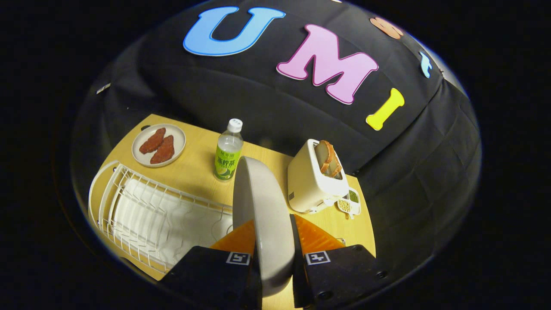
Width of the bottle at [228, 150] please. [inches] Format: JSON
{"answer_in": 2.2}
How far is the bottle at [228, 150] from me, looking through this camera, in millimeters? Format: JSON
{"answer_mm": 283}
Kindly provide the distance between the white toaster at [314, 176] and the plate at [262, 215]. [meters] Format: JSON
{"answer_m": 0.243}
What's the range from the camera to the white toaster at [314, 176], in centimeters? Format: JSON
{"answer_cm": 32.2}
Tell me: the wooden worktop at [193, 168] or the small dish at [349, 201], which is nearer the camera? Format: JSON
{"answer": "wooden worktop"}
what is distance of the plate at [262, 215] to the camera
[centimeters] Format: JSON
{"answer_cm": 9.8}
